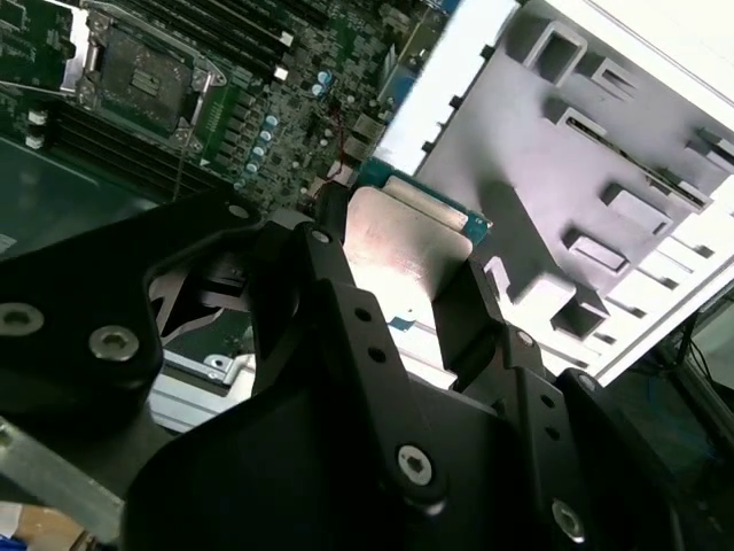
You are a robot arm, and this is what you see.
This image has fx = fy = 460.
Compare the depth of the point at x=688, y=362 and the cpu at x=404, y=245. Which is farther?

the point at x=688, y=362

